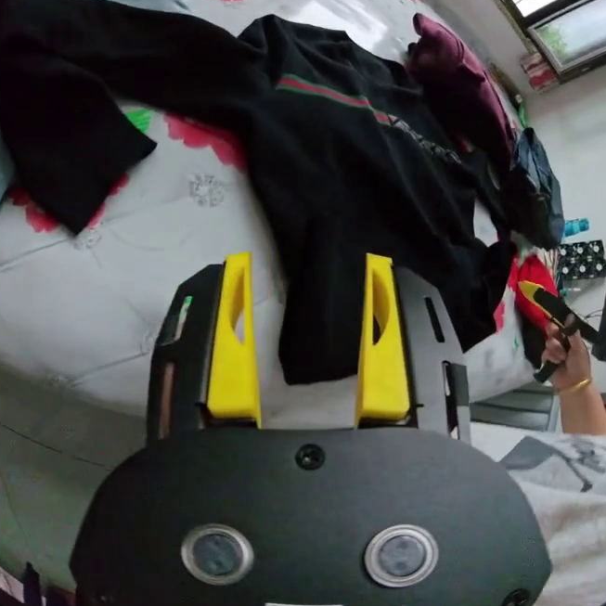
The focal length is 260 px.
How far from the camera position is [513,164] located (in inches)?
20.37

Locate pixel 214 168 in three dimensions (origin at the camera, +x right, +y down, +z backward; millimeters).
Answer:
(-89, -129, -226)

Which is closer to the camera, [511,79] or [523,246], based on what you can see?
[523,246]

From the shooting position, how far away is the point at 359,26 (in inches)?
14.19

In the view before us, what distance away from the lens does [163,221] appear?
205 mm

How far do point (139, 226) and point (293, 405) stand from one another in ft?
0.720

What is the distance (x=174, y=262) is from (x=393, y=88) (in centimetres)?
45.8

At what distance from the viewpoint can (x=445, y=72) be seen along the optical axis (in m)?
0.374

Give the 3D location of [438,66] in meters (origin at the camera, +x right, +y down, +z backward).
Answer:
(0.302, -0.512, -0.370)

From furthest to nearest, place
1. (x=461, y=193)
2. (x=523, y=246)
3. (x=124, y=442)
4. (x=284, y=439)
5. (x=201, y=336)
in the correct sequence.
(x=523, y=246) → (x=461, y=193) → (x=124, y=442) → (x=201, y=336) → (x=284, y=439)

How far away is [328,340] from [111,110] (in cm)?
30.2

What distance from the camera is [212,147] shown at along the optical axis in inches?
8.81

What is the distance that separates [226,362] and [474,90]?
0.709m

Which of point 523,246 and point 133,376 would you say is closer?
point 133,376

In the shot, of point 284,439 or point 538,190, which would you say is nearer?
point 284,439

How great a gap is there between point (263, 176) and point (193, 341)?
20.2cm

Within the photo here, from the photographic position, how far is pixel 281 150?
236 mm

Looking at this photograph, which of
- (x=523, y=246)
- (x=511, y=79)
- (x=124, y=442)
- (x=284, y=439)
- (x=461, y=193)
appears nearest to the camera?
(x=284, y=439)

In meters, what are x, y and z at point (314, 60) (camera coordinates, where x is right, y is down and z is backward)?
(0.011, -0.337, -0.265)

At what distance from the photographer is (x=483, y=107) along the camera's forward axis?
0.411 metres

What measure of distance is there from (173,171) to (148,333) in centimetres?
14.7

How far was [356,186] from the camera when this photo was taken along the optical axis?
28.9cm

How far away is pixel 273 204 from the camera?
0.237m
